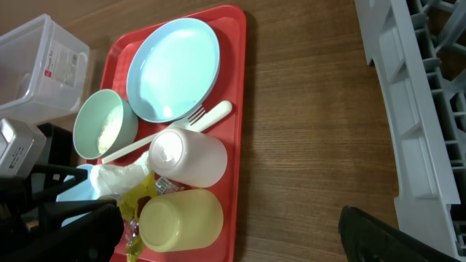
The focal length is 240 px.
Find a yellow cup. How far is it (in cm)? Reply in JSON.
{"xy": [182, 215], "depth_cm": 24.3}
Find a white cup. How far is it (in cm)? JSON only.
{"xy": [186, 153], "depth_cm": 25.3}
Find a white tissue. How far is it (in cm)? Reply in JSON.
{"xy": [113, 178], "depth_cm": 32.2}
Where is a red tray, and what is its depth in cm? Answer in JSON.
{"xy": [226, 17], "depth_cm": 38.7}
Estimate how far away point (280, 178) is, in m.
0.290
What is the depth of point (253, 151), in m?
0.313
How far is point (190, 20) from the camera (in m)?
0.392
